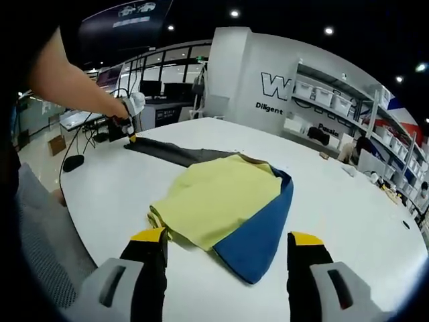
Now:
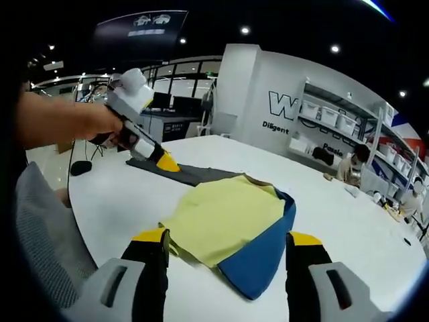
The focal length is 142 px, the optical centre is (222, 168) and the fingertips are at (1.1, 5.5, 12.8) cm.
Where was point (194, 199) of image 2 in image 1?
[187, 180]
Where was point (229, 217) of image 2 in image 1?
[224, 196]
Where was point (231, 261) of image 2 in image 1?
[228, 242]
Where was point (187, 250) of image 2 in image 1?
[181, 234]
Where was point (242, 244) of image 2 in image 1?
[238, 224]
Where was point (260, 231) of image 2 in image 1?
[257, 209]
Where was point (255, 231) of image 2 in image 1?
[251, 209]
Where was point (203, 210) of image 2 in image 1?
[196, 191]
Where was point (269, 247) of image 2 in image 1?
[266, 225]
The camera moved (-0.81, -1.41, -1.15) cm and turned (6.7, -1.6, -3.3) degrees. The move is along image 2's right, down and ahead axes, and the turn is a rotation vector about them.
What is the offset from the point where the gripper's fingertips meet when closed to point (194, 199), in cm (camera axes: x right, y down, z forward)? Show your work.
Same point in image 1: (187, 180)
Lens distortion: small
Corrected for the turn = (187, 180) rotated by (-6.7, 1.6, 3.3) degrees = (190, 195)
Parallax in x = 190 - 194 = -4 px, too small to triangulate
Depth by eye ≈ 35.4 cm
Right of the camera ≈ -7.2 cm
Down from the camera ≈ 8.0 cm
From the fingertips = (right, down, depth) - fingertips = (-7.2, 8.0, 35.4) - (1.1, 5.5, 12.8) = (-8.3, 2.5, 22.6) cm
Between the fingers? no
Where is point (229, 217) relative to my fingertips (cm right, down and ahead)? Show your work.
Same point in image 1: (224, 196)
Lens distortion: small
Corrected for the turn = (224, 196) rotated by (-6.7, 1.6, 3.3) degrees = (226, 214)
Parallax in x = 226 - 229 = -3 px, too small to triangulate
Depth by eye ≈ 30.9 cm
Right of the camera ≈ 1.5 cm
Down from the camera ≈ 11.2 cm
From the fingertips = (right, down, depth) - fingertips = (1.5, 11.2, 30.9) - (1.1, 5.5, 12.8) = (0.4, 5.7, 18.1) cm
Between the fingers? no
